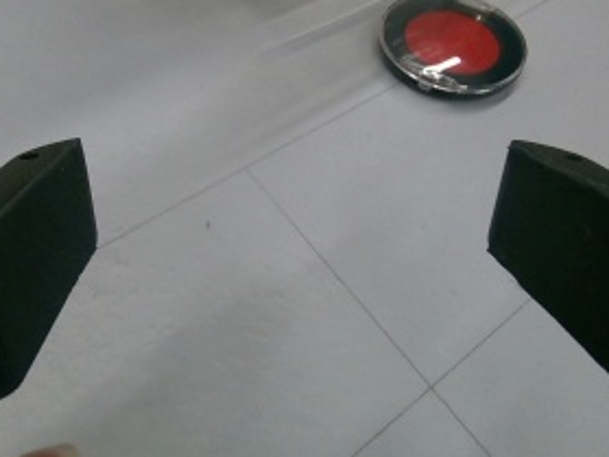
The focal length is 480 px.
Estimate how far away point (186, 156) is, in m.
0.174
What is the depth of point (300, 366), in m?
0.136
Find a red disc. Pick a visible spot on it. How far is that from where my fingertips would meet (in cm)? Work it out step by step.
Where the fingertips would meet: pixel (283, 185), depth: about 10.8 cm
Red disc: pixel (446, 36), depth: about 20.4 cm
Ahead = object depth - fingertip depth = 20.4 - 10.8 = 9.6 cm
Right of the fingertips: about 7.5 cm
Down from the fingertips: about -6.9 cm
Total distance = sqrt(ahead^2 + right^2 + down^2) = sqrt(9.6^2 + 7.5^2 + (-6.9)^2) = 14.0 cm
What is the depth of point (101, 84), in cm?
19.3
